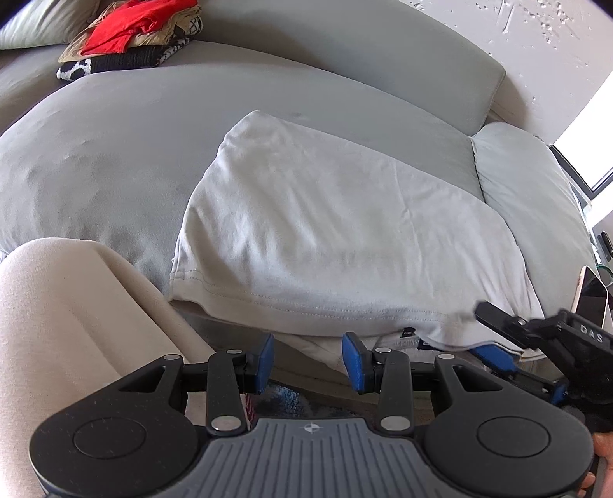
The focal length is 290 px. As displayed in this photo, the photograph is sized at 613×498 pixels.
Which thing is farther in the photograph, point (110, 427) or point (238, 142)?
point (238, 142)

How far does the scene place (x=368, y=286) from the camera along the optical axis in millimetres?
213

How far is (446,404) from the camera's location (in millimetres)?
66

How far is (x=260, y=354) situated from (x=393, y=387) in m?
0.053

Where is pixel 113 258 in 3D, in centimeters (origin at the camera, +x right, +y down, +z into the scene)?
(-13.1, 0.4, 16.4)

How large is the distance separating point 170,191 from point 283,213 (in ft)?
0.343

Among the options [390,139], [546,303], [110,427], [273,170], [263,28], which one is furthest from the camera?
[263,28]

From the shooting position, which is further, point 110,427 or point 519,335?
point 519,335

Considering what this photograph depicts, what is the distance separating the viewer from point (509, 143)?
54.8cm

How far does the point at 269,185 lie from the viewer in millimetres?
240

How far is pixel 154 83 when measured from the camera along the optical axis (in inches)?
13.61

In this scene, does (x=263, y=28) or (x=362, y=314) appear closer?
(x=362, y=314)

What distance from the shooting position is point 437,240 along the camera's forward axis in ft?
0.925

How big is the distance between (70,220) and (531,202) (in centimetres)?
68.1

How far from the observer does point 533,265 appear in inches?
13.87

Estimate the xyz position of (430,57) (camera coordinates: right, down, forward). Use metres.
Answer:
(0.295, -0.475, 0.542)

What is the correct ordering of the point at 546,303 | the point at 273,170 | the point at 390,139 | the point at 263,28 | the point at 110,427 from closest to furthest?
the point at 110,427 < the point at 273,170 < the point at 546,303 < the point at 390,139 < the point at 263,28

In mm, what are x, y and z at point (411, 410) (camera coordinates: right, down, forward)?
(26, 40, 61)

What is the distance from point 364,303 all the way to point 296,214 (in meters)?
0.088

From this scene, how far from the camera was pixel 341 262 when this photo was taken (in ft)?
0.716

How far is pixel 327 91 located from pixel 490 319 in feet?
1.496

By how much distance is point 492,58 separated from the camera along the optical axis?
1.697 feet

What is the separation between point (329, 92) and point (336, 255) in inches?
15.14
